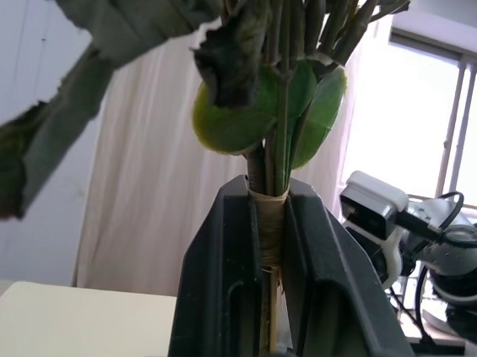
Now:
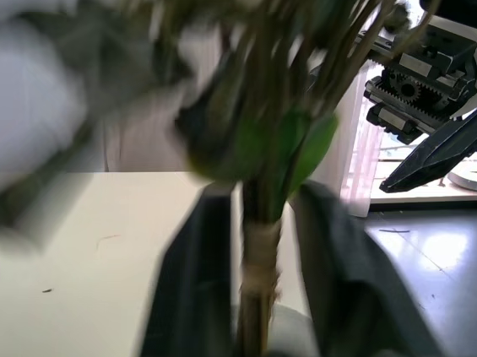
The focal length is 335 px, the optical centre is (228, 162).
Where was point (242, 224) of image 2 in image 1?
on the gripper
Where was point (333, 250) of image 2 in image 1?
on the gripper
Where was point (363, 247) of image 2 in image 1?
on the gripper
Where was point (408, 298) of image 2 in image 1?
on the gripper
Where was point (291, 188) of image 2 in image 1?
on the gripper
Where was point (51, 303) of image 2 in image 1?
out of view
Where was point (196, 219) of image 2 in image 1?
on the gripper
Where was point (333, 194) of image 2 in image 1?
on the gripper
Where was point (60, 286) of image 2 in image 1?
out of view
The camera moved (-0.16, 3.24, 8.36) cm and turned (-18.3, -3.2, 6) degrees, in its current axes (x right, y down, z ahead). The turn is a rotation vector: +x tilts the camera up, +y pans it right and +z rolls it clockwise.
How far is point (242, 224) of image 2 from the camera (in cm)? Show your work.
Match in image 1: it moves with the camera, so can't triangulate
Depth by eye: about 9.2 cm
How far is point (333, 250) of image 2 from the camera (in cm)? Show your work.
Match in image 1: it moves with the camera, so can't triangulate
Depth by eye: about 6.8 cm
